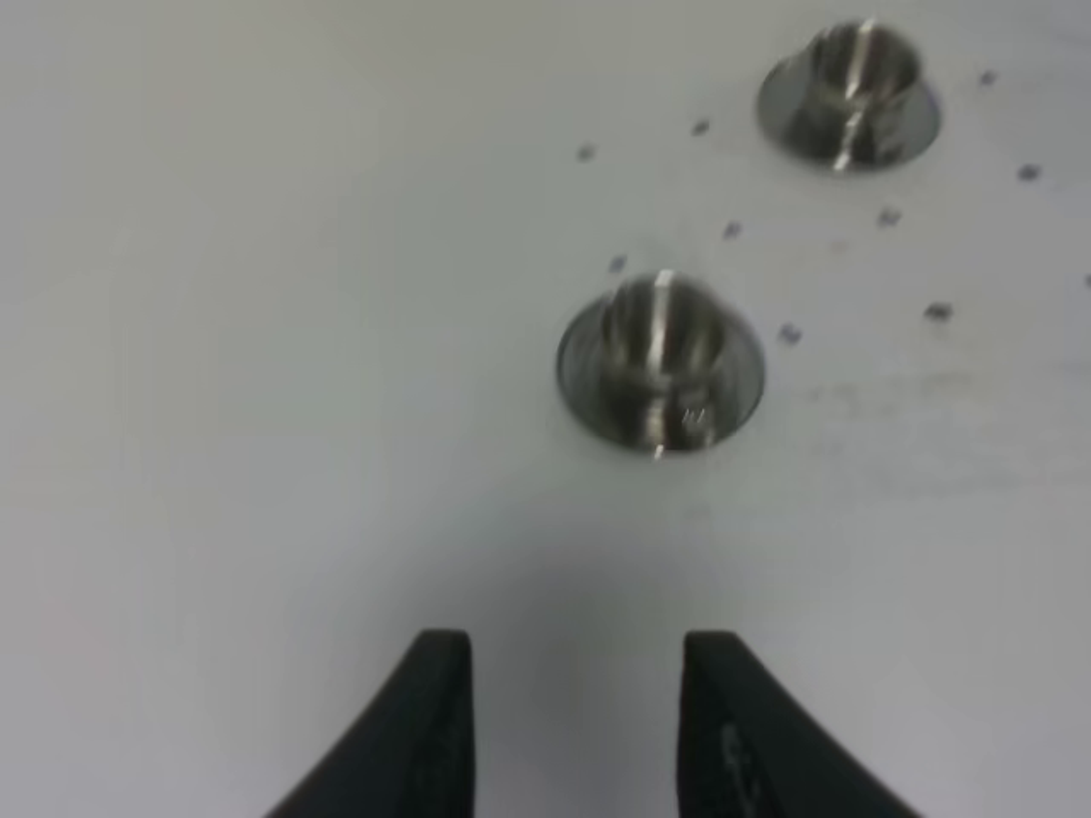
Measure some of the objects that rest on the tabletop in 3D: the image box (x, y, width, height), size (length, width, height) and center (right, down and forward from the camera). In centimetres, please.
shiny metal cup: [557, 271, 207, 184]; [9.4, 7.1, 4.0]; [5.3, -1.9, 47.3] cm

